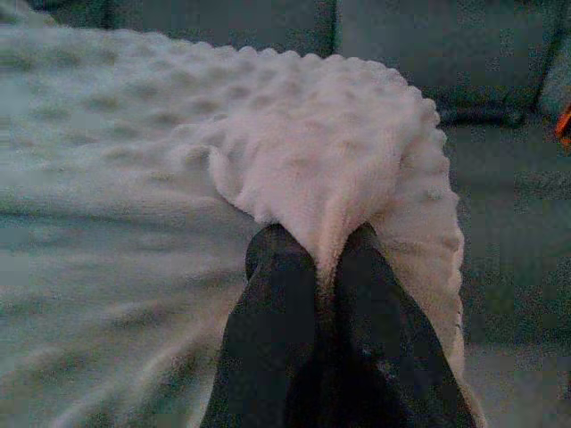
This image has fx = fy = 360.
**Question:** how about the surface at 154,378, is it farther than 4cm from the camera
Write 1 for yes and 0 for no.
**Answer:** 1

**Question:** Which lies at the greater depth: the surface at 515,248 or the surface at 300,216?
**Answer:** I'd go with the surface at 515,248.

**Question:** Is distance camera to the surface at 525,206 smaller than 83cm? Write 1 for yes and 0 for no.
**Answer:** 1

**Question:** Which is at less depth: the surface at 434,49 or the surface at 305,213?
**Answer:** The surface at 305,213.

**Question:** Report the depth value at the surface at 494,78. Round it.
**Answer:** It's roughly 89cm from the lens.

